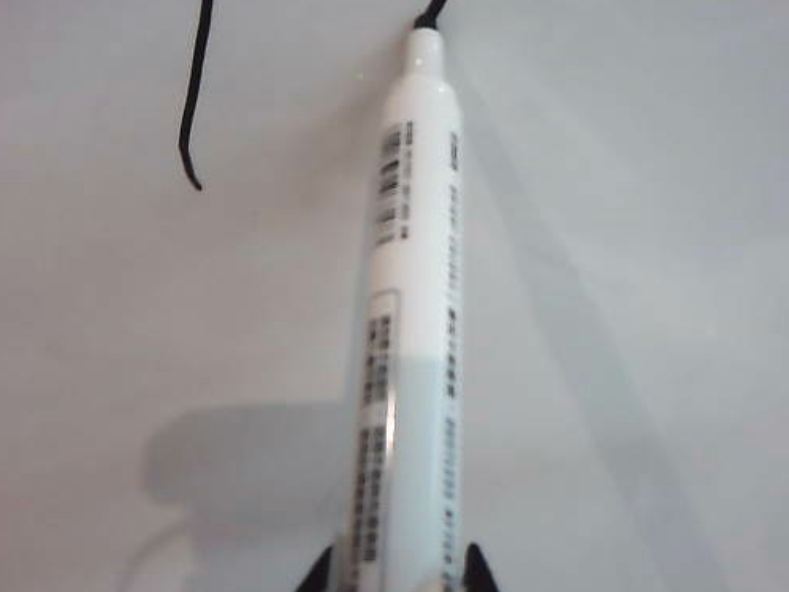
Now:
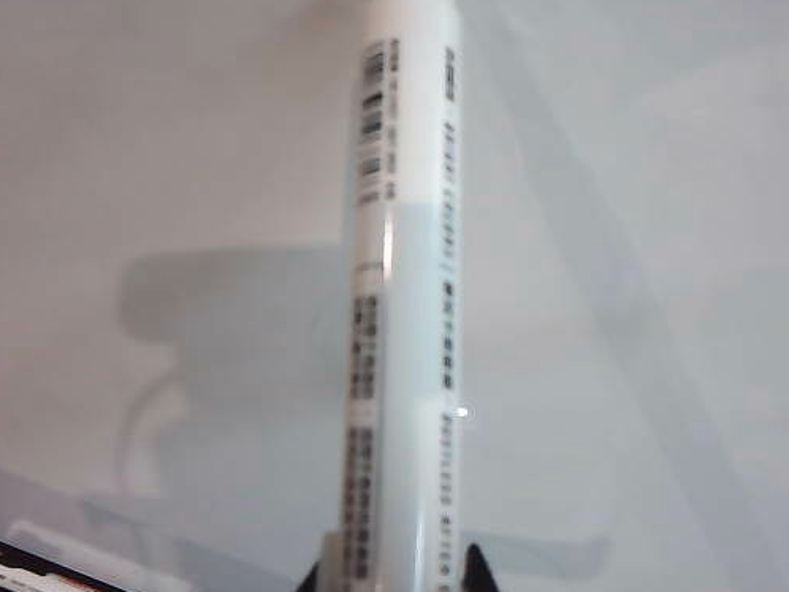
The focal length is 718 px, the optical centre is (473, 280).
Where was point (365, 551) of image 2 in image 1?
on the gripper
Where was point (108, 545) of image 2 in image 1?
out of view
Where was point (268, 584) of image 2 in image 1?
out of view
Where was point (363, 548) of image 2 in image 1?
on the gripper
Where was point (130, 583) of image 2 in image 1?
out of view
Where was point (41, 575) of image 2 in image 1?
out of view
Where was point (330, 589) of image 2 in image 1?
on the gripper
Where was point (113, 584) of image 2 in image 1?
out of view
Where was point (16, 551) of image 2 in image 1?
out of view
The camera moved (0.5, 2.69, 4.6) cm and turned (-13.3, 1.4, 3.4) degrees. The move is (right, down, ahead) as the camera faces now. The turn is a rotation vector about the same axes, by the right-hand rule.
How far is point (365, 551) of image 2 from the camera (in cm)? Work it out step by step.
In image 1: it moves with the camera, so can't triangulate
Depth by eye: about 8.9 cm
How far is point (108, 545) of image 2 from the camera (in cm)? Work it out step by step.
In image 1: out of view, so can't triangulate
Depth by eye: about 33.5 cm
